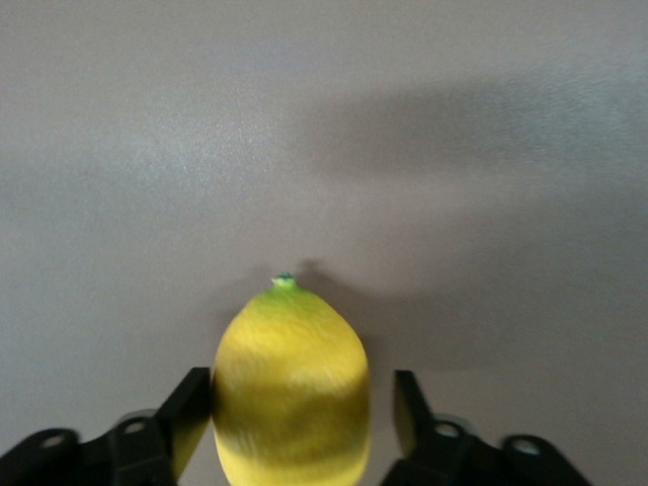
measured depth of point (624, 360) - 18 cm.
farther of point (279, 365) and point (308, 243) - Point (308, 243).
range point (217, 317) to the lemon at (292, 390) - 7 cm.
